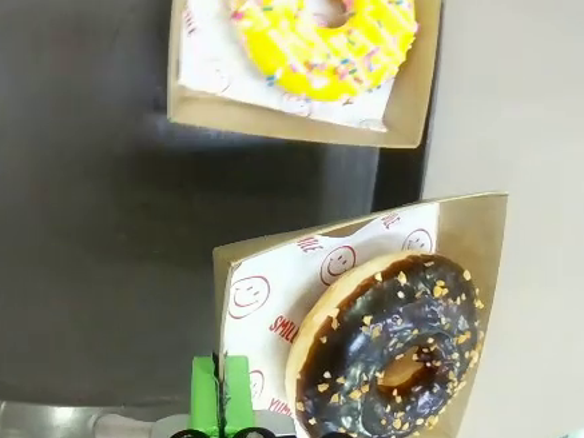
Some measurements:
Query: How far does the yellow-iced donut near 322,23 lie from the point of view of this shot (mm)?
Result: 227mm
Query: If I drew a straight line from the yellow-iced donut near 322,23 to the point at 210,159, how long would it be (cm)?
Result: 9.4cm
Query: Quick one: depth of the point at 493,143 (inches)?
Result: 12.4in
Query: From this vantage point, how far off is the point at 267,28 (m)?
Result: 0.209m
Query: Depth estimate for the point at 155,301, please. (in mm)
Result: 274mm
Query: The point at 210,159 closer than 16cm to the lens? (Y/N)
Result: N
